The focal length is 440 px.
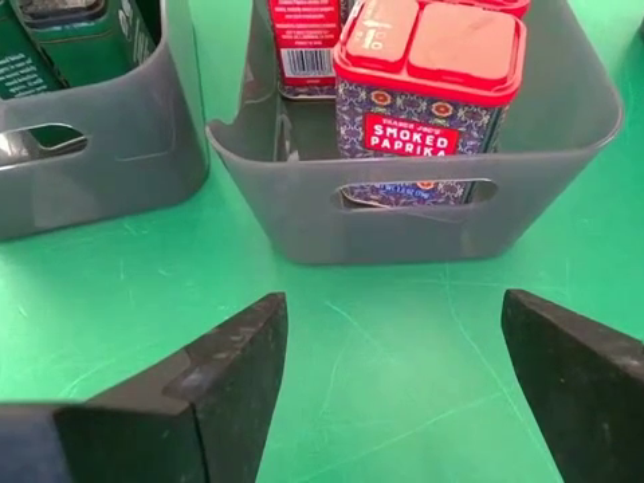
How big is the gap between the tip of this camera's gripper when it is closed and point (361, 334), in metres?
0.098

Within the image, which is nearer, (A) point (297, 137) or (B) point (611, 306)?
(B) point (611, 306)

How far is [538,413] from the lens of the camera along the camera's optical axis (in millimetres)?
88

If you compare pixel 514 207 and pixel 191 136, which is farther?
pixel 191 136

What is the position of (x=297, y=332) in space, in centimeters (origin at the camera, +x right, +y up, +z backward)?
(-1.1, -4.3, -20.6)

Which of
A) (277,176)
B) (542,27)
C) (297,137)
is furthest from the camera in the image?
(297,137)

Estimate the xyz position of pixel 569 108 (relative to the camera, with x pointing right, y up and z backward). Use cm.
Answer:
(10.2, 5.5, -17.2)

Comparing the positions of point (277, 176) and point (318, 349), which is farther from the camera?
point (318, 349)

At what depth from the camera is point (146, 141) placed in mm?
200

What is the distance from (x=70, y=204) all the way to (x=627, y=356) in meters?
0.239

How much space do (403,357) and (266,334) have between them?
0.409 feet

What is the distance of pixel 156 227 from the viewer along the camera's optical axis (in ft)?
0.796

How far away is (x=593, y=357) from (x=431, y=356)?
0.131 metres

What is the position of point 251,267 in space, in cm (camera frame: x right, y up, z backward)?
(-3.6, -1.3, -22.6)

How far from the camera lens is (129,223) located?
245mm

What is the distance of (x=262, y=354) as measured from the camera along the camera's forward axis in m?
0.085

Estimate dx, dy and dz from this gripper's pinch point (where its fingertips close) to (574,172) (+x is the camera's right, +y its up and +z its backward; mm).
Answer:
(71, 43, -39)

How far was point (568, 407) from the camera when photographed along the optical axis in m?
0.077

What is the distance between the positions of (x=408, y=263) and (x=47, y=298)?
18.1 centimetres

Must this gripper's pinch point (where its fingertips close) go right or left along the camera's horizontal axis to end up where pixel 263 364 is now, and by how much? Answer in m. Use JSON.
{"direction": "left", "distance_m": 0.029}

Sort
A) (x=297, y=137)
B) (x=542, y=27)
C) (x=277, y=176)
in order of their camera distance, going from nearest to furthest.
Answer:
(x=277, y=176) < (x=542, y=27) < (x=297, y=137)

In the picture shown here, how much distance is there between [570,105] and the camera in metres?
0.171

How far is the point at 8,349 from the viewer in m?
0.212

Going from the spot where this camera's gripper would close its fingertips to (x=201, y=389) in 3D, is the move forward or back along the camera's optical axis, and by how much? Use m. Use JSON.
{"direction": "back", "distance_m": 0.046}

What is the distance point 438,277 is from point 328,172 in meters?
0.100

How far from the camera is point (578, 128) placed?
0.166m
